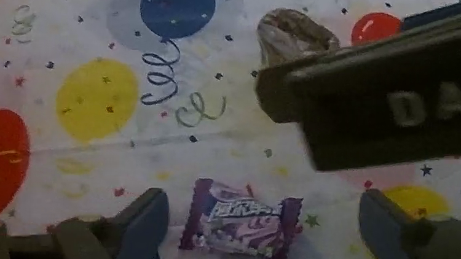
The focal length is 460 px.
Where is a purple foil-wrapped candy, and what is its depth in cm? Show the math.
Location: (239, 224)
Opposite edges: (188, 211), (295, 236)
Size in pixels = sqrt((295 - 188)^2 + (236 - 211)^2) = 110 px
Physical size ≈ 3.9 cm
Depth = focal length * physical size / size in pixels = 460 * 3.9 / 110 = 16.3 cm
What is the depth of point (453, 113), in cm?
6.7
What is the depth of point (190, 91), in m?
0.20
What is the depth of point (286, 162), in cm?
18.0
